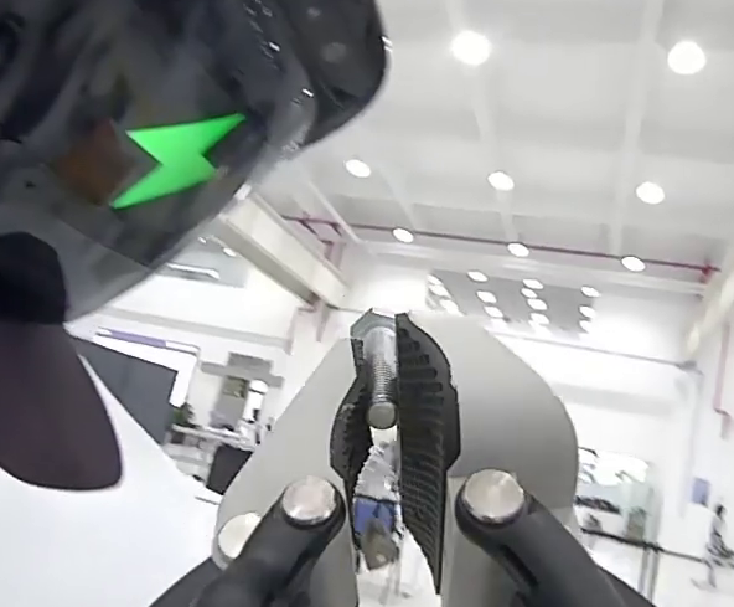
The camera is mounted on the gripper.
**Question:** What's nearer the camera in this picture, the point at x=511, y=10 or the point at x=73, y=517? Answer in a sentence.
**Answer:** That's the point at x=73, y=517.

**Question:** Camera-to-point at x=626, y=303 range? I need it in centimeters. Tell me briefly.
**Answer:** Somewhere near 726 centimeters.

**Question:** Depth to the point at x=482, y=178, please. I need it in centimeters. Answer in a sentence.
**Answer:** It's about 660 centimeters away.

